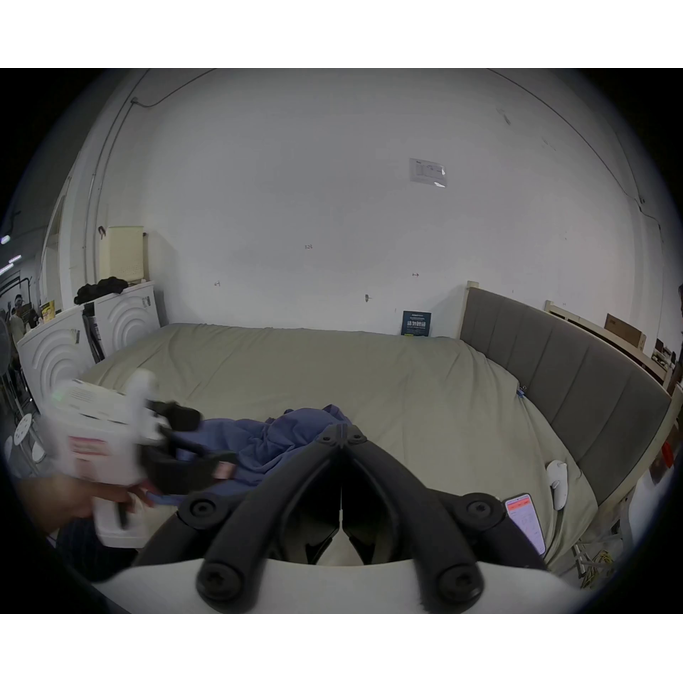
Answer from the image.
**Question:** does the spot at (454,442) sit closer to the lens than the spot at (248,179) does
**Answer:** yes

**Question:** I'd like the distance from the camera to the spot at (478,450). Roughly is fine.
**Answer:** 365 mm from the camera.

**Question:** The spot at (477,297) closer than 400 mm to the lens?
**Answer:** no

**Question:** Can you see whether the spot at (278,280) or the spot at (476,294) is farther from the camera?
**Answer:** Probably the spot at (278,280).

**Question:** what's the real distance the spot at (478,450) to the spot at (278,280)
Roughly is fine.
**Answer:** That's roughly 1217 mm.

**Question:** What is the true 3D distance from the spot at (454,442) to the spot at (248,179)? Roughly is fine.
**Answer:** I get 1591 mm.

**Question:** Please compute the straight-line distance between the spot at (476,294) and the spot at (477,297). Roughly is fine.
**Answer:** Best guess: 18 mm.

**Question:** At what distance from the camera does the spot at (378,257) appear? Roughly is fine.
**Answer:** I'd say 1056 mm.

